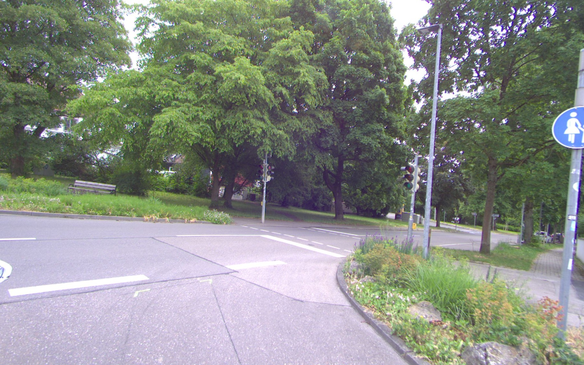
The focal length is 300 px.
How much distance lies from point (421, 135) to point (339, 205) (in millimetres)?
14741

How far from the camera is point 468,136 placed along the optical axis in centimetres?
995

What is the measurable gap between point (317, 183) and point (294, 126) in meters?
18.2

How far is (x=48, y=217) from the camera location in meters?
8.68

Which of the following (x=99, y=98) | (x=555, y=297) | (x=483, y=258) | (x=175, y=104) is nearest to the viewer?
(x=555, y=297)

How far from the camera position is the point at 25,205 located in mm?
8971

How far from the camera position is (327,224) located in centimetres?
2142

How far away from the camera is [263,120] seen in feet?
54.5

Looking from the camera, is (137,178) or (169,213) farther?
(137,178)

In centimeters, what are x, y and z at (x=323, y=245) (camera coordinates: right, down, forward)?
(102, 180, 1021)

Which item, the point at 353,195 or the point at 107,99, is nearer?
the point at 107,99

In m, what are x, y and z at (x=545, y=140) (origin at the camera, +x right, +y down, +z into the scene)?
(10.85, -2.06, 12.92)

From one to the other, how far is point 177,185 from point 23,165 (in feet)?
41.1

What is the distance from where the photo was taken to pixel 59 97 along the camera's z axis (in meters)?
20.4

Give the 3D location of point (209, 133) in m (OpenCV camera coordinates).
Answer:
(-3.87, -2.53, 13.83)

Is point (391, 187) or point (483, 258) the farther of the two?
point (391, 187)

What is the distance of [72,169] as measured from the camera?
2688 cm

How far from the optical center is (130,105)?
1493 cm

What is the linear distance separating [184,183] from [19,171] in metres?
13.9

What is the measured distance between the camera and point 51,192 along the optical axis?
38.5 feet

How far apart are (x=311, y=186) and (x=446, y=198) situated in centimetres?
1778

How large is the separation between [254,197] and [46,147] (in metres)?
27.2

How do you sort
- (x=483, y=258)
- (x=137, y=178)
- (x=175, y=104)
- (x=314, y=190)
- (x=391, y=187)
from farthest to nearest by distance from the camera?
(x=314, y=190), (x=391, y=187), (x=137, y=178), (x=175, y=104), (x=483, y=258)
